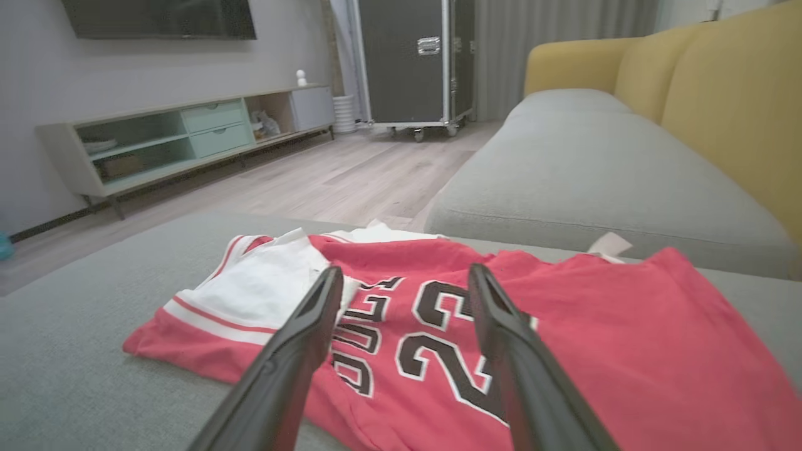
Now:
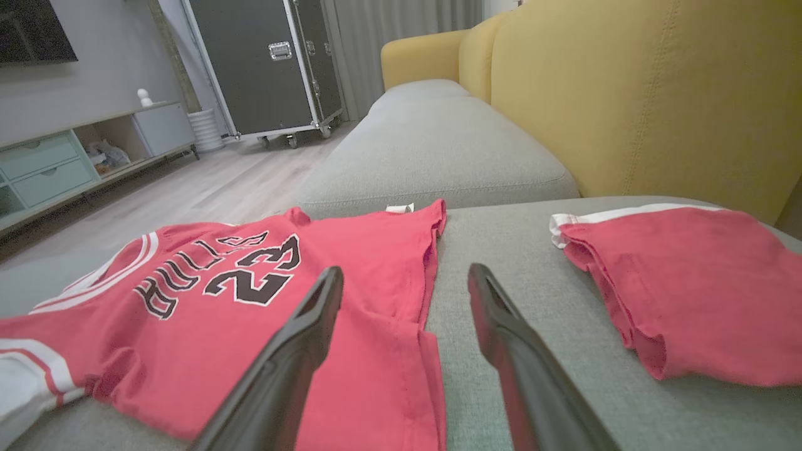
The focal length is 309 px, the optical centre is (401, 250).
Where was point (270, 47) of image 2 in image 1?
[420, 42]
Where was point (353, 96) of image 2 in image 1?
[486, 96]
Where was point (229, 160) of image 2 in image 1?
[359, 144]
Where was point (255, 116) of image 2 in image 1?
[391, 106]
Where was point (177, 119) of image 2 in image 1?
[323, 101]
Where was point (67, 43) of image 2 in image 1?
[251, 23]
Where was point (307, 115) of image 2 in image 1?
[438, 111]
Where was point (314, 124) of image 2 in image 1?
[444, 121]
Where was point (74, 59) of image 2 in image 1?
[254, 37]
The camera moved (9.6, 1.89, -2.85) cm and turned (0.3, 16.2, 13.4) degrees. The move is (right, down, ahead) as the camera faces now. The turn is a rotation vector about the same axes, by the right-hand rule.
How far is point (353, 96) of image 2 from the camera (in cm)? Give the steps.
Match in image 1: (486, 96)
Lens distortion: small
With the camera's turn undone = (486, 96) rotated by (-0.3, -16.2, -13.4) degrees = (361, 96)
Parallax in x = 361 - 353 = 8 px, too small to triangulate
Depth by eye ~ 332.2 cm
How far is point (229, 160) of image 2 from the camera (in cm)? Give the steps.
Match in image 1: (359, 144)
Lens distortion: small
With the camera's turn undone = (359, 144) rotated by (-0.3, -16.2, -13.4) degrees = (238, 160)
Parallax in x = 238 - 229 = 9 px, too small to triangulate
Depth by eye ~ 251.2 cm
